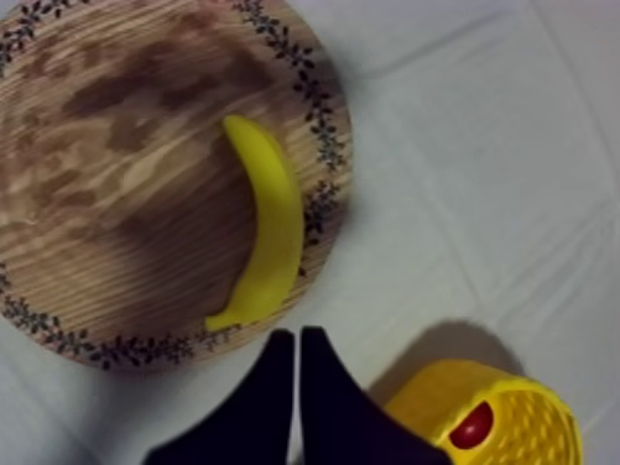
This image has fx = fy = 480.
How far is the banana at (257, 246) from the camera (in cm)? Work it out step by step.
Actual size ≈ 12.4 cm
Edges: (251, 321), (267, 133)
Size in pixels = √((267 − 251)² + (321 − 133)²) = 189 px
Distance = focal length × actual size ÷ size in pixels = 480 × 12.4 ÷ 189 = 31.5 cm
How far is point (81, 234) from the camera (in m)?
0.308
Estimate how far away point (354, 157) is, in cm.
35.2
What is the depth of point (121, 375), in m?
0.323
